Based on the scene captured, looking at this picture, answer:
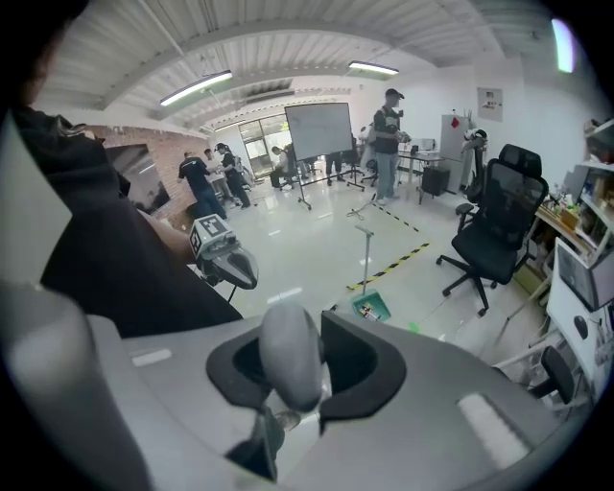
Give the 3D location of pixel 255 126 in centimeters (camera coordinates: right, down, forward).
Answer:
(-206.0, -446.5, 446.1)

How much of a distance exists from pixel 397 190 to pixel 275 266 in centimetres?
275.6

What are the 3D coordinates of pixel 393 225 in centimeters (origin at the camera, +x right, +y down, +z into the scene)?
(111.5, -22.2, 175.0)

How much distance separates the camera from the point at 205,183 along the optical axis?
7.962 ft

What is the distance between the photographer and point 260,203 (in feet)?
11.111

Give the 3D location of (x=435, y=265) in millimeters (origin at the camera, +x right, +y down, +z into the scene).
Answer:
(1233, 222, 1150)

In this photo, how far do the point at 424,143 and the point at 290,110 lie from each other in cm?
276.1

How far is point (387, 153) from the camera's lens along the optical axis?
1813 millimetres

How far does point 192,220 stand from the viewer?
2.663 m

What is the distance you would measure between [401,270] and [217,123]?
7075 millimetres

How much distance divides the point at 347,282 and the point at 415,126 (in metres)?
4.063

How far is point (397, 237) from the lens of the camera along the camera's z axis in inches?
61.87

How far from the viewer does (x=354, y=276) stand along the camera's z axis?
4.244 feet

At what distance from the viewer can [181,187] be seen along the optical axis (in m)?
2.468

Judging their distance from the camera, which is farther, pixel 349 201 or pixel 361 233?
pixel 349 201

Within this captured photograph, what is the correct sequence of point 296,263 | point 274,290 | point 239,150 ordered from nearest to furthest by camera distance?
1. point 274,290
2. point 296,263
3. point 239,150

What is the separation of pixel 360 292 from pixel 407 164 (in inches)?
161.87

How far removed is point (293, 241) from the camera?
1.918 meters

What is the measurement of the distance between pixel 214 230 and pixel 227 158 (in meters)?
3.373

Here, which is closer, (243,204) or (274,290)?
(274,290)

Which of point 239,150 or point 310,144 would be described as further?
point 239,150

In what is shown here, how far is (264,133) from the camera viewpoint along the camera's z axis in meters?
4.675

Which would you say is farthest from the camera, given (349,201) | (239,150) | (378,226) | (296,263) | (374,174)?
(239,150)
